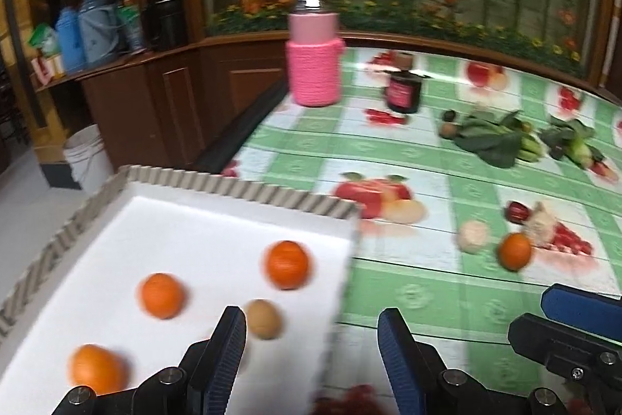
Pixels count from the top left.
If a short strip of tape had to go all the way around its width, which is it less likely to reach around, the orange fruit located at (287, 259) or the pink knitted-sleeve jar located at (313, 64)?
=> the pink knitted-sleeve jar
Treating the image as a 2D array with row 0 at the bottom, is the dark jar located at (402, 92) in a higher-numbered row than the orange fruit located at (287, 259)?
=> yes
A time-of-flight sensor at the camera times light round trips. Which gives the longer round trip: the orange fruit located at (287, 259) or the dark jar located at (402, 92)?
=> the dark jar
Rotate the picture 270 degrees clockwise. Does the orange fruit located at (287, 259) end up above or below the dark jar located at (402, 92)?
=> below
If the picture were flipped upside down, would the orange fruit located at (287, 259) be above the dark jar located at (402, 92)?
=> yes
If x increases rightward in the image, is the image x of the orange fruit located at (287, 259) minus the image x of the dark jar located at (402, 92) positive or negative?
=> negative
